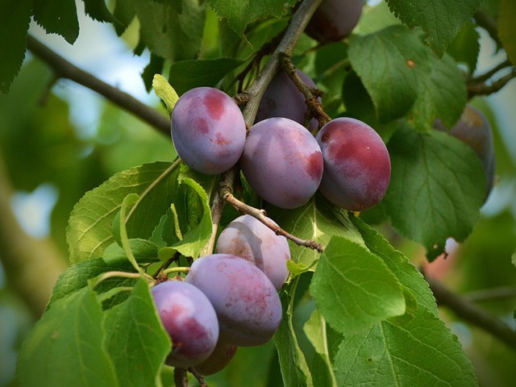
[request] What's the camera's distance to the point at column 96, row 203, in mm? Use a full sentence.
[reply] Along the camera's viewing axis, the point at column 96, row 203 is 551 mm out.
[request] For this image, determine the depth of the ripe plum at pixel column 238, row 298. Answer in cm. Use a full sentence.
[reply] The ripe plum at pixel column 238, row 298 sits 44 cm from the camera.
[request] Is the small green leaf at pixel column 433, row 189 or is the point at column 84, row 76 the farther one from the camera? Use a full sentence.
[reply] Of the two, the small green leaf at pixel column 433, row 189 and the point at column 84, row 76, the farther is the point at column 84, row 76.
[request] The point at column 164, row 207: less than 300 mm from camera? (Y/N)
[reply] N.
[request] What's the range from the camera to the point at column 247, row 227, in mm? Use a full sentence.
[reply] The estimated depth of the point at column 247, row 227 from the camera is 477 mm.
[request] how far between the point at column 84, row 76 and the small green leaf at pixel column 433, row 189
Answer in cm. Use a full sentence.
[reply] Going straight from the point at column 84, row 76 to the small green leaf at pixel column 433, row 189 covers 27 cm.
